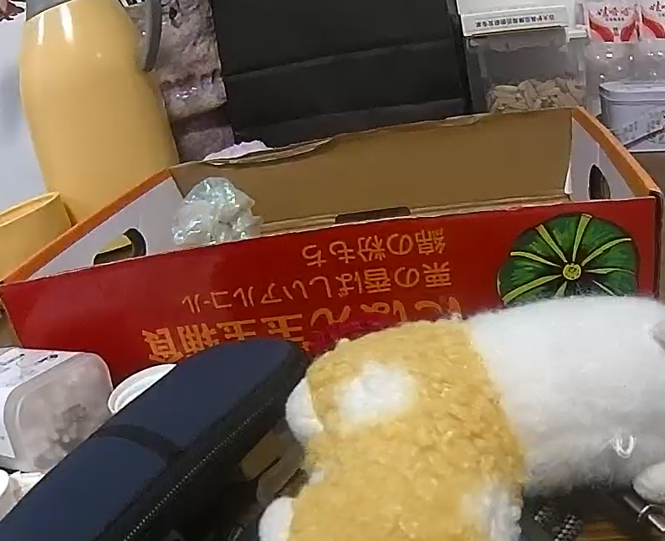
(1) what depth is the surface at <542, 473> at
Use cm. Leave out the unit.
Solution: 12.6
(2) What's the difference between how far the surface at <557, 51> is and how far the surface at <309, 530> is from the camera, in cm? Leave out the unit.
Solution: 44.1
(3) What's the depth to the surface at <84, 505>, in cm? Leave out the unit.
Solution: 16.4
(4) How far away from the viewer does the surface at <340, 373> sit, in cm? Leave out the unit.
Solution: 13.8
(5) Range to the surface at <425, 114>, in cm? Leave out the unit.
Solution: 60.8
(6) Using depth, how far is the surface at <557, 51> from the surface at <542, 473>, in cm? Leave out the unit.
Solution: 51.6
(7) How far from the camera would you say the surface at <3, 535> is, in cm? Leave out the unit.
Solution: 16.7
